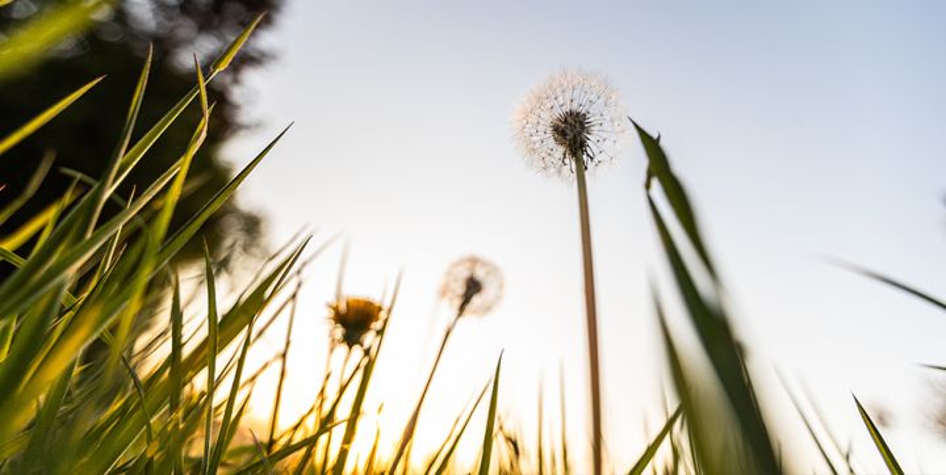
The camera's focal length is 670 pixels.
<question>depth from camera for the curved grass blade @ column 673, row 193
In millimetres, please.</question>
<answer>184 millimetres.</answer>
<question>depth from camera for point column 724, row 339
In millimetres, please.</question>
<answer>154 millimetres.</answer>
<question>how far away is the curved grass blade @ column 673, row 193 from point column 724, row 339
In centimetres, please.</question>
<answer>4.7 centimetres.</answer>
